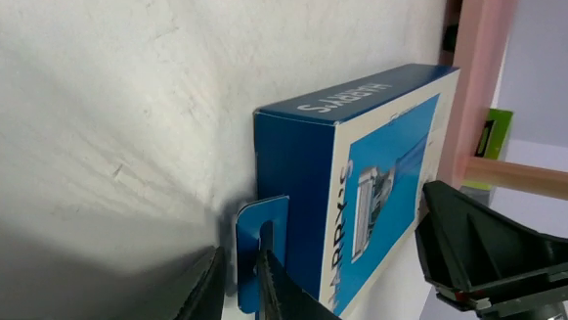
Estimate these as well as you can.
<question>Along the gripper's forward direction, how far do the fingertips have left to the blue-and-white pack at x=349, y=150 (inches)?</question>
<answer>The blue-and-white pack at x=349, y=150: 1.0 in.</answer>
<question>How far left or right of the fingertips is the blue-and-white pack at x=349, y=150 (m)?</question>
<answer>Maybe 0.040 m right.</answer>
